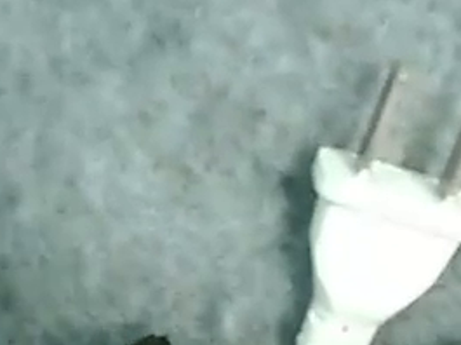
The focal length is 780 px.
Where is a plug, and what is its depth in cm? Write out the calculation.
Position in the image: (390, 223)
Edge pixels: (310, 230), (457, 249)
Size in pixels = √((457 - 310)² + (249 - 230)²) = 148 px
Real size ≈ 2.1 cm
Distance from the camera = focal length × real size / size in pixels = 780 × 2.1 / 148 = 11.1 cm
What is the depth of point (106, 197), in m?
0.12
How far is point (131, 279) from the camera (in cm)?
12.5
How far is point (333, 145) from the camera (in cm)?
11.5
